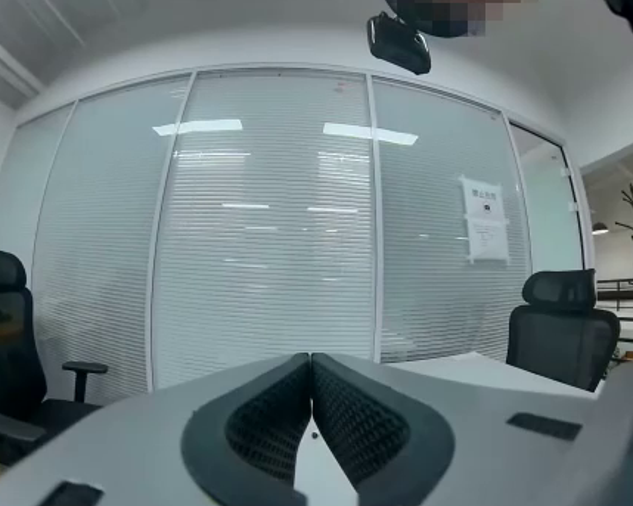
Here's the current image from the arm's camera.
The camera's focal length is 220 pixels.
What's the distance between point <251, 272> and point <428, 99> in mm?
1425 mm

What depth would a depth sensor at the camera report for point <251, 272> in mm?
956 mm

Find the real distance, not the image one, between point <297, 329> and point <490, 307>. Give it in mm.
1042 mm

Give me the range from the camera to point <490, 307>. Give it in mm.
1032 mm

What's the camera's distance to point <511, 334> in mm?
806 mm

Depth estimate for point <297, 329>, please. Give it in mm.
950 mm

